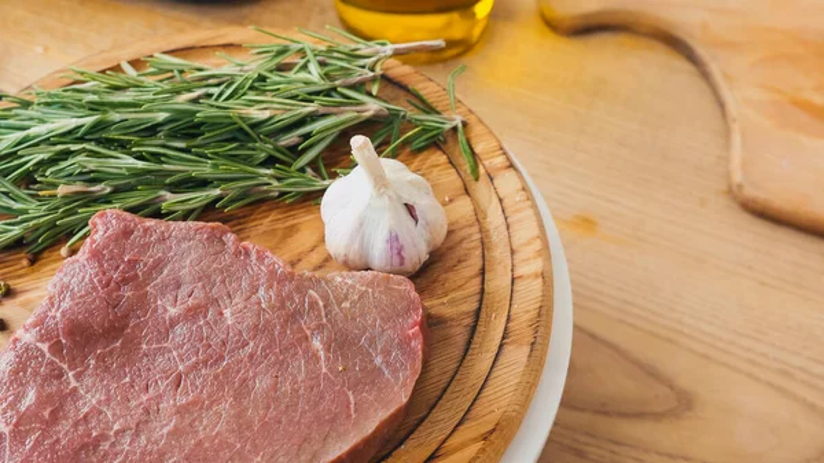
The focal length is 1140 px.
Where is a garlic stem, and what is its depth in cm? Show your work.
Pixel: (368, 161)
Opposite edges: (356, 135), (383, 187)
Span in the image = √((383 - 356)² + (187 - 135)²) = 59 px
True span ≈ 2.4 cm
Depth = focal length × true span / span in the image = 1140 × 2.4 / 59 = 46.4 cm
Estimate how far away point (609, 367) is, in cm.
54.9
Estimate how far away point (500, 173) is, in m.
0.516
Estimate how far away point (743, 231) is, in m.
0.597
